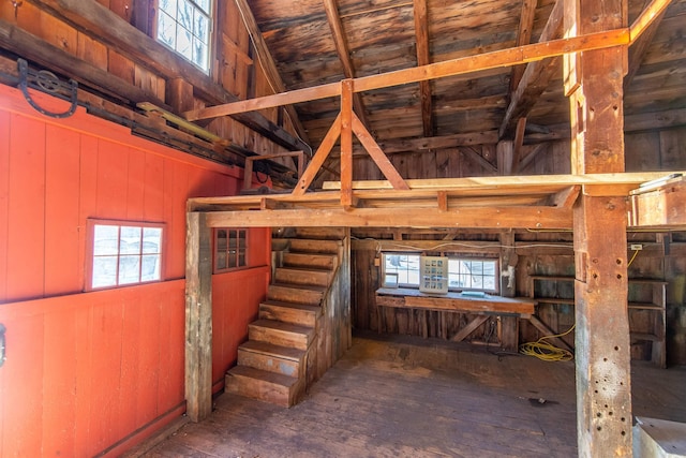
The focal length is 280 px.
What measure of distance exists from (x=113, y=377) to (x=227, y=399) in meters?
1.20

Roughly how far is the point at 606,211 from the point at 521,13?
2925mm

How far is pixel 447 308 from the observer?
453 cm

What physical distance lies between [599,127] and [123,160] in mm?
3255

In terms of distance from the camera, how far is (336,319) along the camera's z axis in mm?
3977

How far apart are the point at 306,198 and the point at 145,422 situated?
2.37 meters

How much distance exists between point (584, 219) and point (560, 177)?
27 centimetres

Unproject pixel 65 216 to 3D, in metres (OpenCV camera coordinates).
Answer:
(-1.91, -0.09, 1.93)

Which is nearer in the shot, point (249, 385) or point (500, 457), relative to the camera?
point (500, 457)

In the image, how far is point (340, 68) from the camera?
416 centimetres

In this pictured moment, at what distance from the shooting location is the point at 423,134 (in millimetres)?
4996

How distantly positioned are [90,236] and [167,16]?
87.8 inches

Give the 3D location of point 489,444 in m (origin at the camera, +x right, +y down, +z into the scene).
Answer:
(1.26, 1.85, 2.41)

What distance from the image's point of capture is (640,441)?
1653 mm

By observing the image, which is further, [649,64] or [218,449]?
[649,64]

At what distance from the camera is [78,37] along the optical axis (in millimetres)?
2039

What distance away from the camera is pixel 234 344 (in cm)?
336

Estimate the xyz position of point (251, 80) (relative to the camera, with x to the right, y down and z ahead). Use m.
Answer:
(-1.26, -2.03, 3.84)

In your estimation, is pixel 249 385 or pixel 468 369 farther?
pixel 468 369

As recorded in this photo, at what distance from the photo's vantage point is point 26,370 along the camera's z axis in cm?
175

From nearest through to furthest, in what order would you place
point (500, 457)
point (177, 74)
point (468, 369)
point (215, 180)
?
1. point (500, 457)
2. point (177, 74)
3. point (215, 180)
4. point (468, 369)

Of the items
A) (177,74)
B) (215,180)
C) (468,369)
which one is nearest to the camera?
(177,74)

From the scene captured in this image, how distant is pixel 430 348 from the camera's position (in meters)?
4.57
